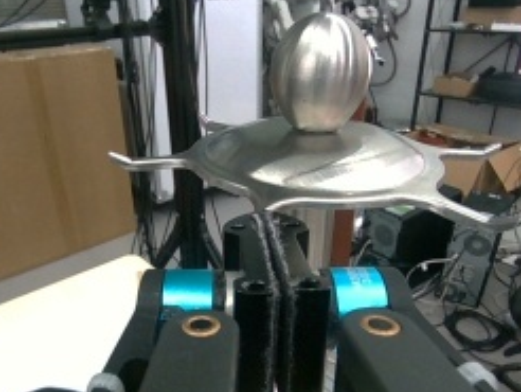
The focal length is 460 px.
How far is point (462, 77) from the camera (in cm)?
280.8
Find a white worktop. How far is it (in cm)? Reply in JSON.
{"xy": [9, 348], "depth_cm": 65.7}
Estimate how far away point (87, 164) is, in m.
2.097
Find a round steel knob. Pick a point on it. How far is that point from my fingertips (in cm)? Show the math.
Where the fingertips would meet: at (251, 260), depth: about 11.2 cm
Round steel knob: at (320, 70), depth: about 13.8 cm
Forward = object depth - fingertip depth = 13.8 - 11.2 = 2.6 cm
Right of the fingertips: about 2.3 cm
Down from the fingertips: about -5.6 cm
Straight-line distance = sqrt(forward^2 + right^2 + down^2) = sqrt(2.6^2 + 2.3^2 + (-5.6)^2) = 6.6 cm
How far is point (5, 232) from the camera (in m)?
1.961
